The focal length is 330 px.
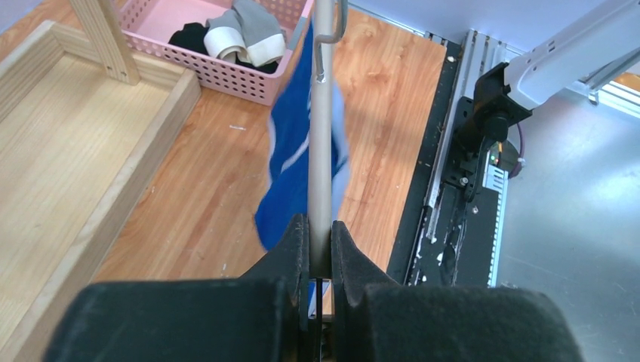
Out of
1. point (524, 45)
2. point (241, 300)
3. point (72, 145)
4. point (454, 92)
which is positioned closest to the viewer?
point (241, 300)

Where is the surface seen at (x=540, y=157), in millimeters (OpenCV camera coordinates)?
(404, -50, 609)

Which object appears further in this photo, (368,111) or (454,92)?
(454,92)

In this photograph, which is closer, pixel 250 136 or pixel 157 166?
pixel 157 166

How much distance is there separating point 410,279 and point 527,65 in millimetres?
328

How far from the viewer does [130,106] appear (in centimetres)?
50.0

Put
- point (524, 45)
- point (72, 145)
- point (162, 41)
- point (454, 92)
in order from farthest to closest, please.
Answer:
point (524, 45) → point (454, 92) → point (162, 41) → point (72, 145)

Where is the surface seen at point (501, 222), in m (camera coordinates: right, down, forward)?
(0.289, 0.063, 0.532)

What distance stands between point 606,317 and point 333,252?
0.612 m

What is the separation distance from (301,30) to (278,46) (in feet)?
0.149

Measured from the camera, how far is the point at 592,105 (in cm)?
69.6

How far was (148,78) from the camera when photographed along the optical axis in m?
0.512

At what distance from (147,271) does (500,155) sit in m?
0.595

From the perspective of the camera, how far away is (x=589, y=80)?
2.318ft

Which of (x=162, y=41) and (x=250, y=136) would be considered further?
(x=162, y=41)

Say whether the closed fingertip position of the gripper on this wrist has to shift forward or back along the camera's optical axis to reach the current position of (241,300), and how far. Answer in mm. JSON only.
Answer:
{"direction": "back", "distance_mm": 116}

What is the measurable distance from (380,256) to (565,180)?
1.309ft

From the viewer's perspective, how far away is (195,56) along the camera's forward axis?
468mm

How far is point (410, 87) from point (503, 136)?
206mm

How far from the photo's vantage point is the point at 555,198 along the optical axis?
1.887 feet

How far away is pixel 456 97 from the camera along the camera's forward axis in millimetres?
631

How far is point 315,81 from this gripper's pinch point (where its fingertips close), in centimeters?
7.1

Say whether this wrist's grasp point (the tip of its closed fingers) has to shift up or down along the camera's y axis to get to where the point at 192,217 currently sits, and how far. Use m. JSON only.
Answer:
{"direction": "down", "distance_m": 0.028}

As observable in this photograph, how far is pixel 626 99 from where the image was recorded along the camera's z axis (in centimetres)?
71.4

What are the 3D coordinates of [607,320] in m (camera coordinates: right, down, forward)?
(0.435, 0.209, 0.496)

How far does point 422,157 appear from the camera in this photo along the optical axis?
57.0cm

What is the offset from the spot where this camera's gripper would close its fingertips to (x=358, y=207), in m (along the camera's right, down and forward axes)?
(0.052, 0.016, 0.354)
